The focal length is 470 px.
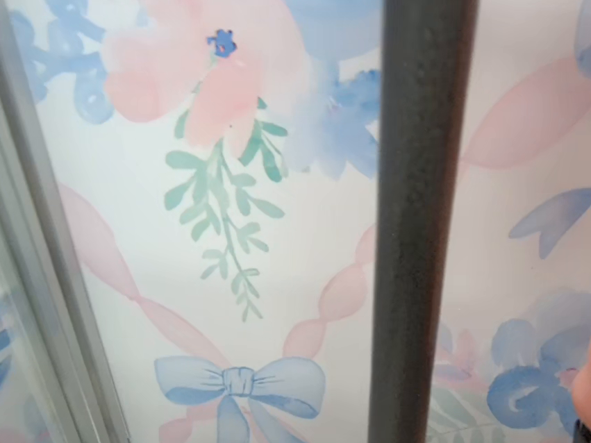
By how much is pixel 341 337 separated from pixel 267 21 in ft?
0.653

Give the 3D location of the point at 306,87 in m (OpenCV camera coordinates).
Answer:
(0.009, -0.070, 0.285)

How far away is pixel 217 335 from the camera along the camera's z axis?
14.65 inches

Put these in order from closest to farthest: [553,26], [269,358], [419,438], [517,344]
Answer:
[419,438] → [553,26] → [517,344] → [269,358]

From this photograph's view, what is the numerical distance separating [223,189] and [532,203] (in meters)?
0.198

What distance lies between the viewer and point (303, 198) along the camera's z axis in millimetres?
312

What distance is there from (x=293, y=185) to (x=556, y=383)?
0.242 meters

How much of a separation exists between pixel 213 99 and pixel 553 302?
0.253 m

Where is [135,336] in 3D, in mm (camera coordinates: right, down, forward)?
(-121, 87, 392)

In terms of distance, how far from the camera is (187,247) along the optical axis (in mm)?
348

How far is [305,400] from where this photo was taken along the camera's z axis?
1.241 feet

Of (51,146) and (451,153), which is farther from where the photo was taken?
(51,146)

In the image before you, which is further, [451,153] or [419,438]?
[419,438]

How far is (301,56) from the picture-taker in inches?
11.02

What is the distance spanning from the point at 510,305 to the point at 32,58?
1.076 ft

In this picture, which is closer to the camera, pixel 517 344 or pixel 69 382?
pixel 517 344

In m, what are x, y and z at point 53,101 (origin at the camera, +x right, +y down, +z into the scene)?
(-0.139, -0.063, 0.331)

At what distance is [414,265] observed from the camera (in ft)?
0.278

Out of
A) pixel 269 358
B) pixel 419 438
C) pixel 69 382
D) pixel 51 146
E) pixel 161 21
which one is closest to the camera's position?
pixel 419 438

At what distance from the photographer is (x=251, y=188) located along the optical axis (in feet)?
1.042

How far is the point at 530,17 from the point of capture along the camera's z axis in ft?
0.797

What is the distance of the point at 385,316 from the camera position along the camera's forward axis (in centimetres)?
9.2

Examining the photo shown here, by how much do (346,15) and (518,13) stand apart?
91 millimetres
